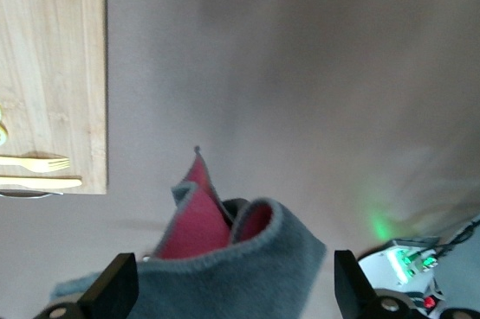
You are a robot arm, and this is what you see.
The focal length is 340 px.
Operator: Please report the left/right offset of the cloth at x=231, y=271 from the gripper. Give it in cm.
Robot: 0.3 cm left
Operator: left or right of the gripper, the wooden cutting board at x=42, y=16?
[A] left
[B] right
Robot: A
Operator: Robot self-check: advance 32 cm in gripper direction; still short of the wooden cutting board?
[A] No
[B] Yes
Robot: A
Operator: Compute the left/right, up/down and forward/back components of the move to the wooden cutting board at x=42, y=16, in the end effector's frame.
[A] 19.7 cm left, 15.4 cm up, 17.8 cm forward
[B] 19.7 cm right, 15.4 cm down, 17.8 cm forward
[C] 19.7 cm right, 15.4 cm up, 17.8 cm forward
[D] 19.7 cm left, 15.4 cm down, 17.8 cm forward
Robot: A
